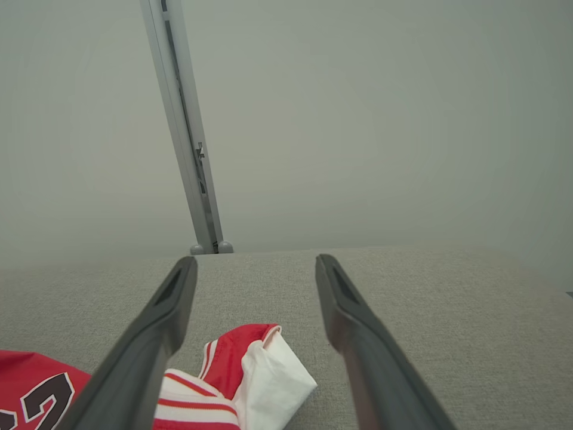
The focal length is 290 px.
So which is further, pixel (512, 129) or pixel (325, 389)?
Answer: pixel (512, 129)
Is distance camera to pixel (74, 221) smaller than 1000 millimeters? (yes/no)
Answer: yes
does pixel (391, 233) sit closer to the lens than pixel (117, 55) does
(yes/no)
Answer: no
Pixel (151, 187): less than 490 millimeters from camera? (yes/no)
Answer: no
